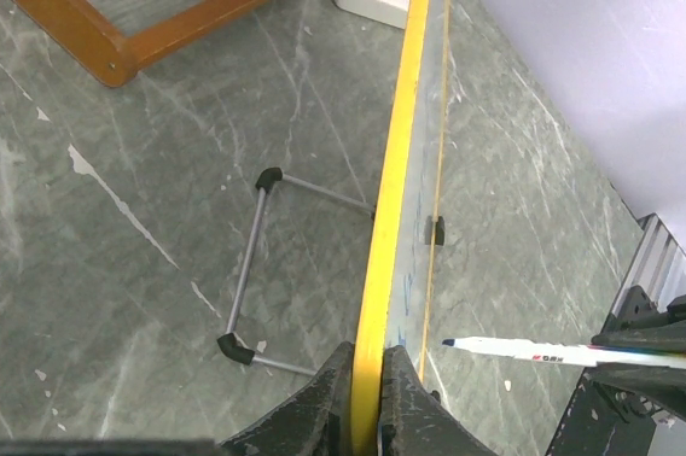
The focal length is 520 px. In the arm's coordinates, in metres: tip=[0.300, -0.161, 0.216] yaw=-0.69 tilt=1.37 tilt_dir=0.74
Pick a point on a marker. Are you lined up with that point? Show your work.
Marker: at (577, 355)
Where the gripper would land if lowered straight down: (181, 444)
Gap right in the picture ≈ 0.132 m
Gap up in the picture ≈ 0.031 m
Picture right, in the arm's axes = (cos(yaw), sin(yaw)) = (cos(-0.69), sin(-0.69)) = (0.771, -0.637)
Picture up, in the arm's axes = (-sin(yaw), cos(yaw)) = (0.637, 0.771)
Move = gap right * picture right + gap up * picture up = 0.132 * (0.771, -0.637) + 0.031 * (0.637, 0.771) = (0.122, -0.060) m
Target = tip + move = (0.300, -0.161) + (0.122, -0.060) = (0.422, -0.221) m
Distance to move = sqrt(0.122^2 + (-0.060)^2) = 0.136 m
Lined up (within 0.02 m)? 0.136 >= 0.02, so no
